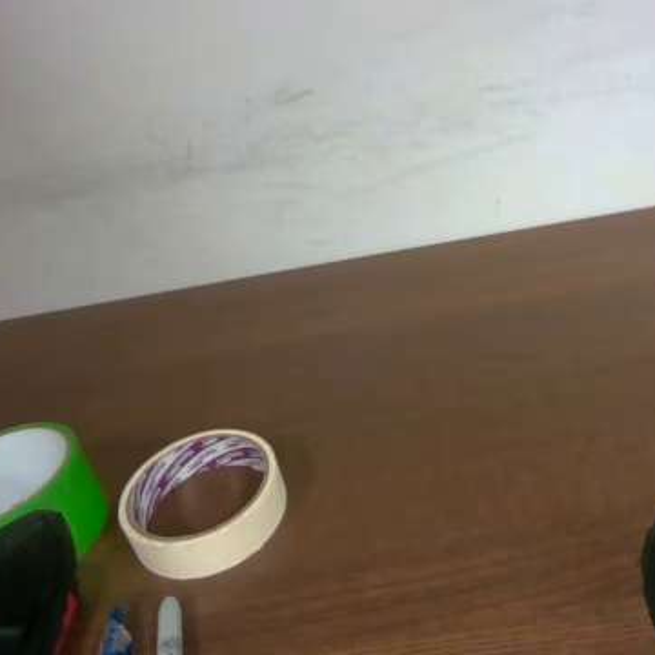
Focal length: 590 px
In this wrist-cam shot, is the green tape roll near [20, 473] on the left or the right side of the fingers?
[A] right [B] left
B

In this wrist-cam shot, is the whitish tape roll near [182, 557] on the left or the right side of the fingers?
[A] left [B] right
A

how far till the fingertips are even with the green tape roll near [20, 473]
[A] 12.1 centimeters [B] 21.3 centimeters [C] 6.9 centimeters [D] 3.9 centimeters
B

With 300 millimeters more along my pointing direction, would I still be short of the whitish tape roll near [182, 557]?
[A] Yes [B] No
B

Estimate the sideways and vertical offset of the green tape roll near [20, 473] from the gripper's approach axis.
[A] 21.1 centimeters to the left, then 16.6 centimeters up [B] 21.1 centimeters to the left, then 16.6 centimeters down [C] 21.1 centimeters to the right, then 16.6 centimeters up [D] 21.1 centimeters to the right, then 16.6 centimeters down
B

